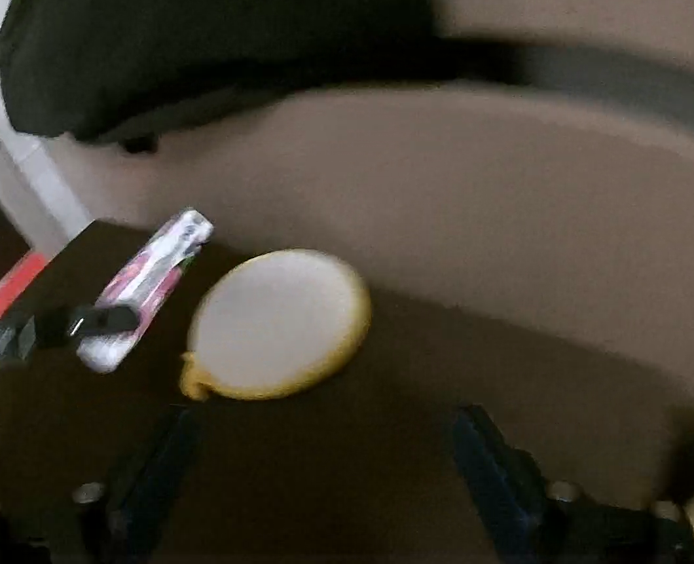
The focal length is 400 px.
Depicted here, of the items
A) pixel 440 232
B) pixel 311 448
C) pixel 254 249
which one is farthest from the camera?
pixel 254 249

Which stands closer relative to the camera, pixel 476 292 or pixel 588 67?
pixel 588 67

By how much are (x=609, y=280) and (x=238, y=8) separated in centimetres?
20.2

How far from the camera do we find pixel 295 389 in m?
0.20

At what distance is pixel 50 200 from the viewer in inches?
24.83

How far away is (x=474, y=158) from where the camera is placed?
0.16 m

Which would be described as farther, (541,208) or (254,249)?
(254,249)

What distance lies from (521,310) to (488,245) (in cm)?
4.2

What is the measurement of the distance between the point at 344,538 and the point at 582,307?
0.15m

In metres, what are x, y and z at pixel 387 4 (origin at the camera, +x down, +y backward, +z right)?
(-0.096, -0.115, 0.015)

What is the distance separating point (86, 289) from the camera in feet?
1.07

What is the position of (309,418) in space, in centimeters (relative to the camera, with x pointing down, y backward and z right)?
(6.8, -19.1, -1.8)

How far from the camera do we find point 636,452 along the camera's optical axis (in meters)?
0.14

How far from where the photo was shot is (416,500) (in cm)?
15.2

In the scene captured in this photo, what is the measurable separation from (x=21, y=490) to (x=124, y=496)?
9.11 inches

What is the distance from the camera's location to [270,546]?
0.484 ft

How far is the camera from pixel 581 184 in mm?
136

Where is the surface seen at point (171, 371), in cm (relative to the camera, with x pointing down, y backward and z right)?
(5.5, -23.2, -11.0)

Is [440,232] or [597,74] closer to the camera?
[597,74]

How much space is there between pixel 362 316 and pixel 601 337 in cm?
13.4

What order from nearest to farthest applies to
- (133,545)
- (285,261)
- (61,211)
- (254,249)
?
(133,545) < (285,261) < (254,249) < (61,211)

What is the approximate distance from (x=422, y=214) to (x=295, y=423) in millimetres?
123

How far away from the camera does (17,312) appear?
0.34 metres
